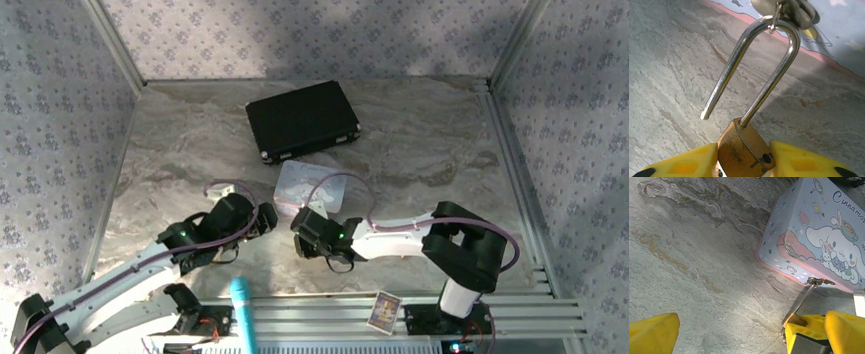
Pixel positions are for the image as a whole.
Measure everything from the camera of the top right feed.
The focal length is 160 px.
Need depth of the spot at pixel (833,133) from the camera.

3.5 inches

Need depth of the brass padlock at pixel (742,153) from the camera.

3.2 inches

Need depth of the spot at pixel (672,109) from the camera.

4.4 inches

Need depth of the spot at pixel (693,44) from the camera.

4.4 inches

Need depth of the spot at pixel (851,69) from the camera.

3.4 inches

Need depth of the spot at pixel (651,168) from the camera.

2.5 inches

